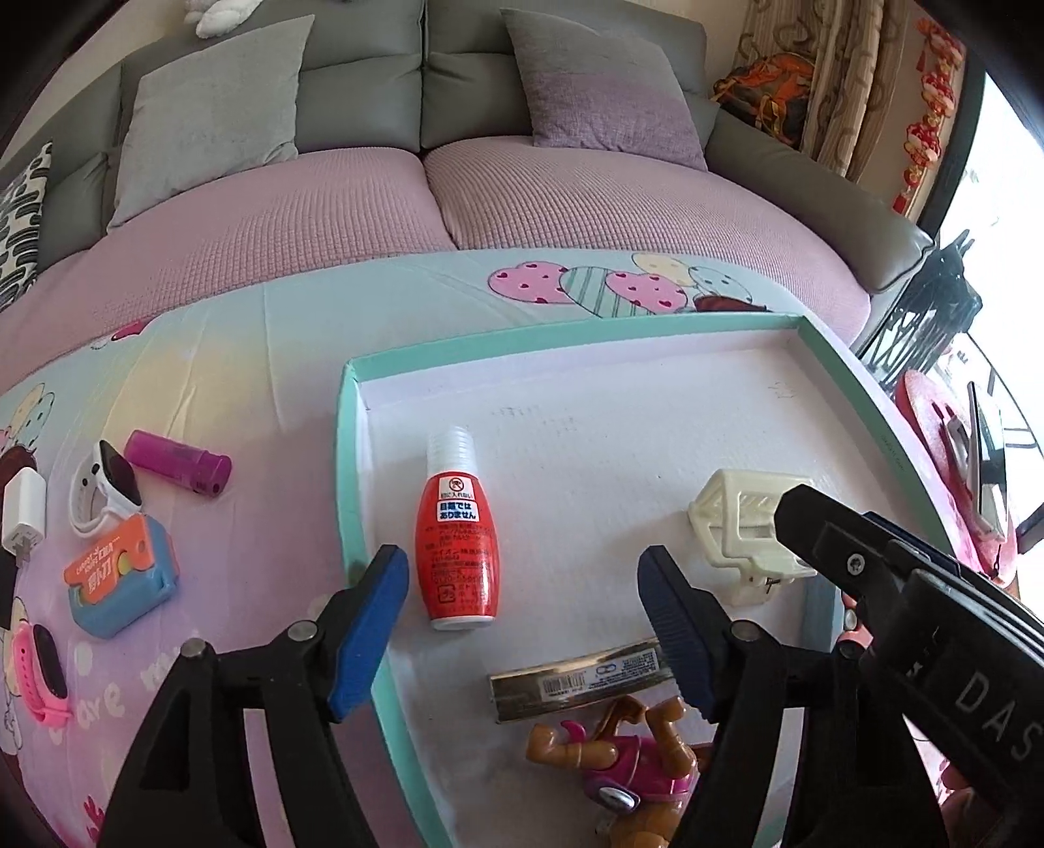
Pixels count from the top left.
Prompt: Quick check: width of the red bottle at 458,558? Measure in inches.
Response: Roughly 1.0 in.

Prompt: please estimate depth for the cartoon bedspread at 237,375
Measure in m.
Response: Its depth is about 0.180 m.

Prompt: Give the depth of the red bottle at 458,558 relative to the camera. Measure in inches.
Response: Roughly 4.9 in.

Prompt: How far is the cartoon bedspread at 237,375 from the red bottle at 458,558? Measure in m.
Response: Roughly 0.167 m.

